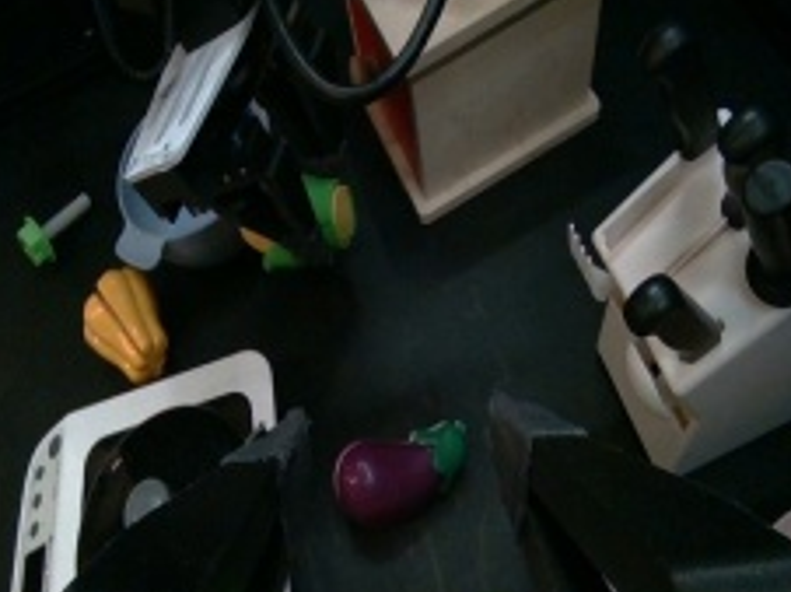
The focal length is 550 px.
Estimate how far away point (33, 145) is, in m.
0.584
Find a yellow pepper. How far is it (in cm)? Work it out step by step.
Location: (124, 327)
Edge pixels: (85, 339), (155, 318)
Size in the image = √((155 - 85)² + (339 - 318)²) = 73 px
Physical size ≈ 5.8 cm
Depth = focal length × physical size / size in the image = 550 × 5.8 / 73 = 43.7 cm
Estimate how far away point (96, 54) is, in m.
0.605
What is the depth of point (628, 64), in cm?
45.8
